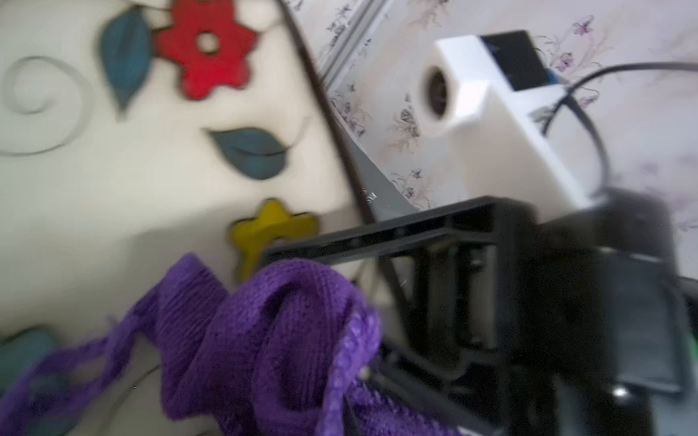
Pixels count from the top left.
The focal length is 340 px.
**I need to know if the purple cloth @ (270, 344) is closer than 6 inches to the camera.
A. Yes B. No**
A.

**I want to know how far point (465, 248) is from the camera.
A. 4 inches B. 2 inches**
A.

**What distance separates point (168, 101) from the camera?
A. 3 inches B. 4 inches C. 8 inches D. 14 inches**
B.

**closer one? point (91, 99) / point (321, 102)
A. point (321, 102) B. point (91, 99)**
B.

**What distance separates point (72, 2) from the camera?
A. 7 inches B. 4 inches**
B.

